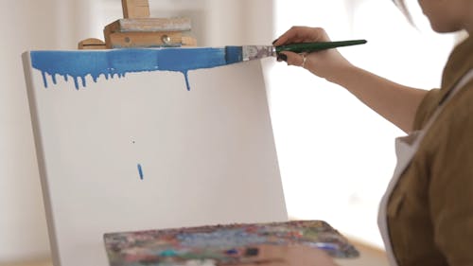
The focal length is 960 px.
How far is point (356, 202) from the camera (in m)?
2.260
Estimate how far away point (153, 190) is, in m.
1.610
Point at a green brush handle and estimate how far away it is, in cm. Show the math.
Pixel: (317, 45)
Edges: (276, 49), (365, 42)
Span in the image = √((365 − 276)² + (49 − 42)²) = 89 px
Real span ≈ 15.8 cm
Depth = focal length × real span / span in the image = 960 × 15.8 / 89 = 170.4 cm
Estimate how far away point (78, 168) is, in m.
1.548
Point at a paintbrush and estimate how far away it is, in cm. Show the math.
Pixel: (276, 49)
Edges: (225, 55), (365, 42)
Span in the image = √((365 − 225)² + (55 − 42)²) = 141 px
Real span ≈ 24.8 cm
Depth = focal length × real span / span in the image = 960 × 24.8 / 141 = 168.9 cm
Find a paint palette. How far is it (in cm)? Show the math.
Pixel: (219, 243)
Edges: (106, 249), (344, 238)
Span in the image = √((344 − 106)² + (249 − 238)²) = 238 px
Real span ≈ 33.9 cm
Depth = focal length × real span / span in the image = 960 × 33.9 / 238 = 136.7 cm
